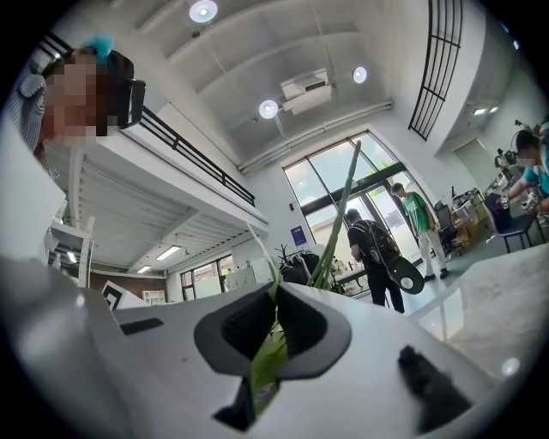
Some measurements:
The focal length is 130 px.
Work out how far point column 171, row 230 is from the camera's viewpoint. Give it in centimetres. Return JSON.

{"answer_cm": 234.0}

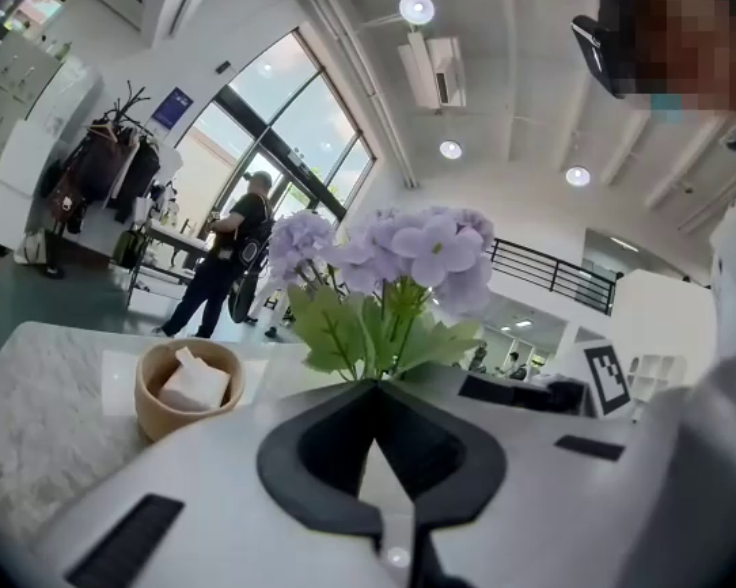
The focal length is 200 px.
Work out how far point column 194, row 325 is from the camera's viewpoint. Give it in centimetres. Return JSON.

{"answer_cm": 189.8}

